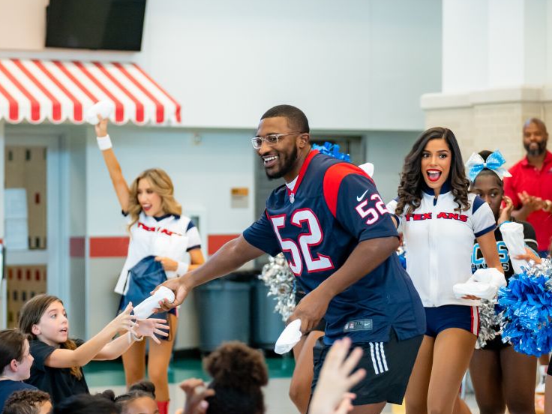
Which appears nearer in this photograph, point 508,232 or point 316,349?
point 316,349

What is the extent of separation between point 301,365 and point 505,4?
237 inches

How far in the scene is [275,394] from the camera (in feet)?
31.5

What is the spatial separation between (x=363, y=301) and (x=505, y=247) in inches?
87.7

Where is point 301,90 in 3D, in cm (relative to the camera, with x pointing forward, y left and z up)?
(1280, -30, 138)

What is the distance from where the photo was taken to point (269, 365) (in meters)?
11.6

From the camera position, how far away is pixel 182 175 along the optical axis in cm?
1236

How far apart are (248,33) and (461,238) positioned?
7.31 m

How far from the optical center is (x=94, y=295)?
11.9 m

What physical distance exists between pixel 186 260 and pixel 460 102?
13.8ft

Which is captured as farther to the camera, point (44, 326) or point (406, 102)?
point (406, 102)

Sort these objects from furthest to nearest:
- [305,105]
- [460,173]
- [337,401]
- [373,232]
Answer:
1. [305,105]
2. [460,173]
3. [373,232]
4. [337,401]

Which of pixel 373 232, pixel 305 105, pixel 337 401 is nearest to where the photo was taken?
pixel 337 401

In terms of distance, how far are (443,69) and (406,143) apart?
265 cm

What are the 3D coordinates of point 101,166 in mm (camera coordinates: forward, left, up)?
(11878, 1923, 451)

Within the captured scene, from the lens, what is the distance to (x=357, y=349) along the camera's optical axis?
3018mm

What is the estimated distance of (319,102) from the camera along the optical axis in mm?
12881

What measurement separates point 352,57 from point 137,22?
2741mm

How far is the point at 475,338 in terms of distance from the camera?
18.0 ft

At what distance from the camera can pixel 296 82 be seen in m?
12.8

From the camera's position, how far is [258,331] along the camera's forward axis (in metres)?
12.0

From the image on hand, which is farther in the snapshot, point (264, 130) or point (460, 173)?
point (460, 173)

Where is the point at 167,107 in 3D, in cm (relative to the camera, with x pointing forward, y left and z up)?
(1115, 112, 103)
